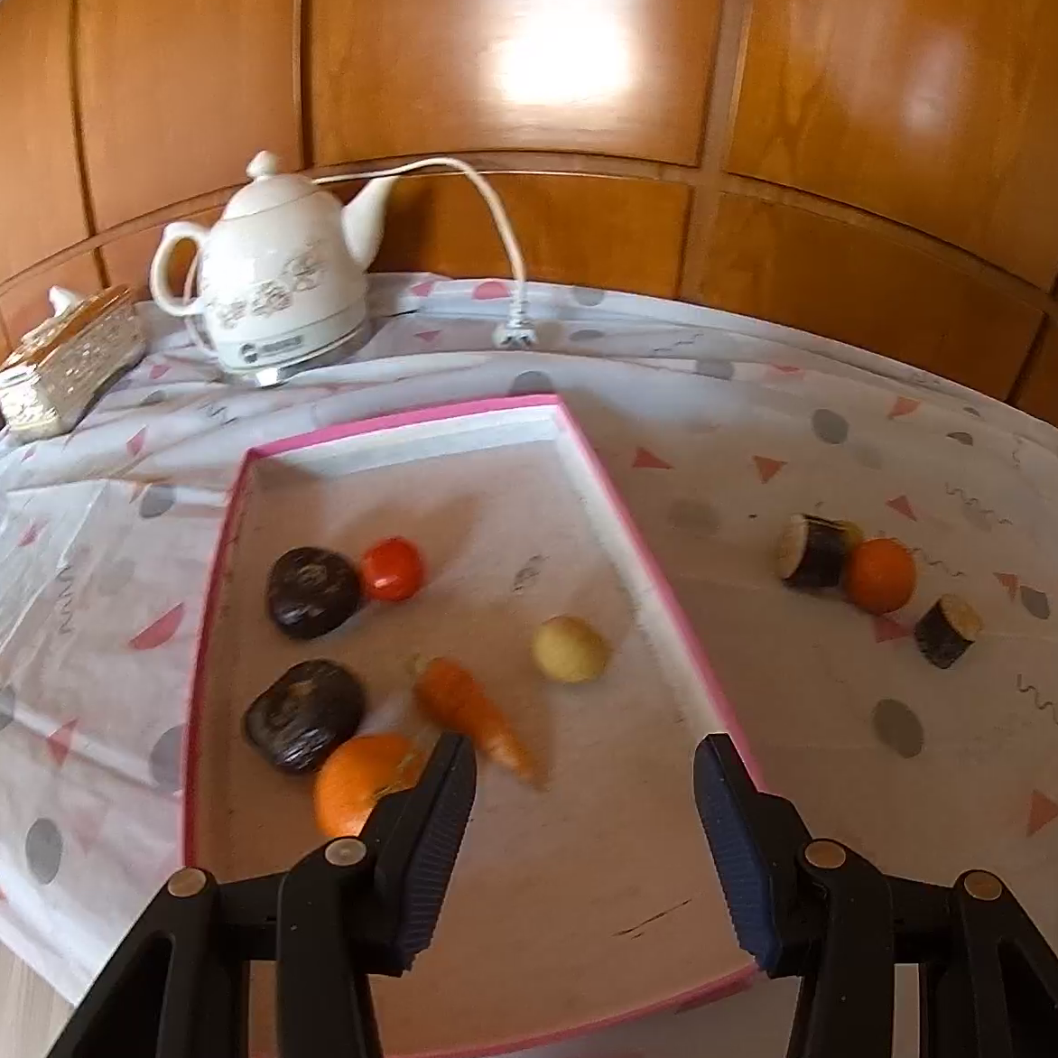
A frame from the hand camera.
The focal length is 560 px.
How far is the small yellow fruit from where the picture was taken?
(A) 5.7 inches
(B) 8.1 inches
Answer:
(B) 8.1 inches
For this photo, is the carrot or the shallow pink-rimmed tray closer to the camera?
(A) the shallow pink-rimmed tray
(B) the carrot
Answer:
(A) the shallow pink-rimmed tray
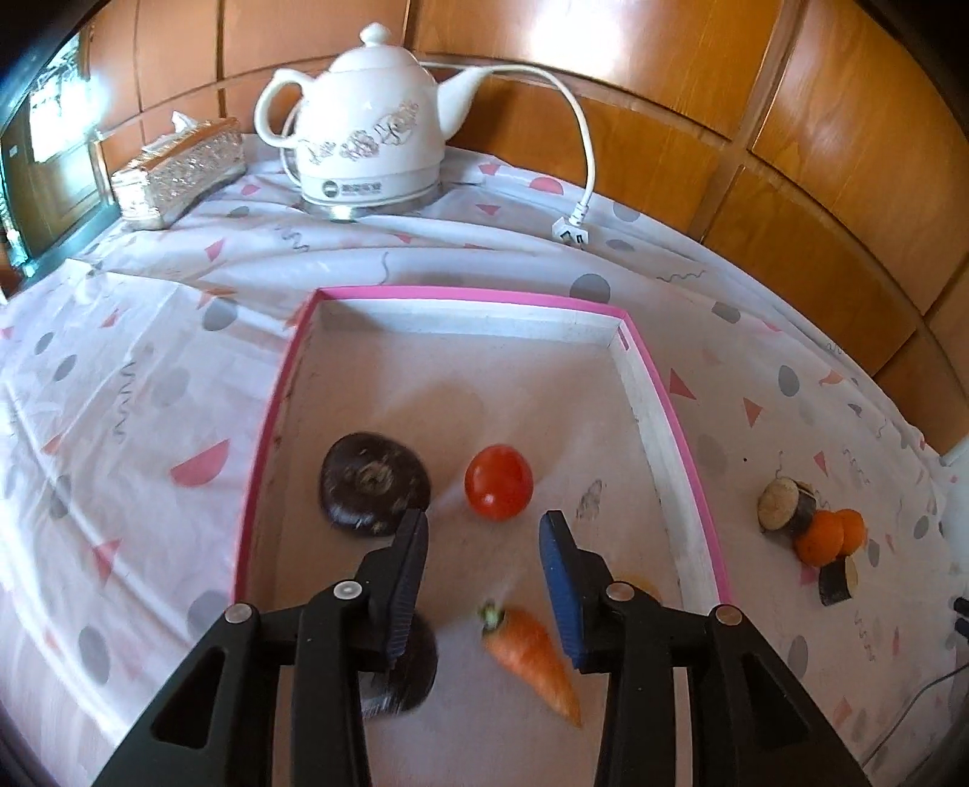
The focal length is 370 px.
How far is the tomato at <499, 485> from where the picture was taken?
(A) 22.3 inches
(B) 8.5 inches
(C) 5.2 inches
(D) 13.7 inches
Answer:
(C) 5.2 inches
